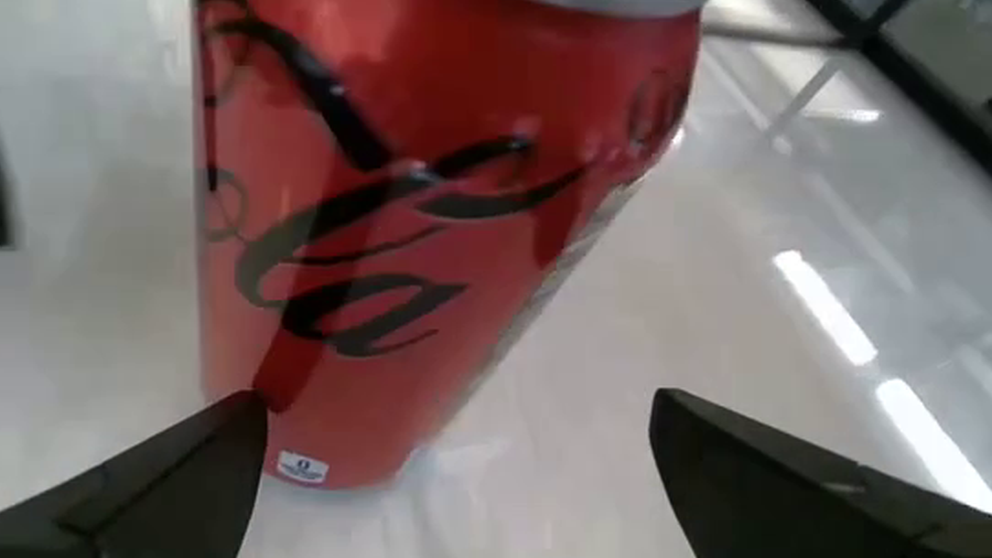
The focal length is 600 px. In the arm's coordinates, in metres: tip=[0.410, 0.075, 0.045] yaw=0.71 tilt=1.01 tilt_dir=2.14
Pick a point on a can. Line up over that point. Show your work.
Can: at (410, 231)
Going straight down, the gripper lands at: (466, 423)
Offset right in the picture ≈ -0.020 m
Offset up in the picture ≈ 0.001 m
Picture right, in the arm's axes = (cos(yaw), sin(yaw)) = (cos(0.71), sin(0.71)) = (0.758, 0.652)
Picture up, in the arm's axes = (-sin(yaw), cos(yaw)) = (-0.652, 0.758)
Move = offset right × picture right + offset up × picture up = -0.020 × (0.758, 0.652) + 0.001 × (-0.652, 0.758) = (-0.016, -0.012) m
Goal = tip + move = (0.410, 0.075) + (-0.016, -0.012) = (0.394, 0.063) m
Length of the move = √((-0.016)² + (-0.012)²) = 0.02000 m
Lined up before moving (within 0.02 m)? 0.02000 ≥ 0.02, so no
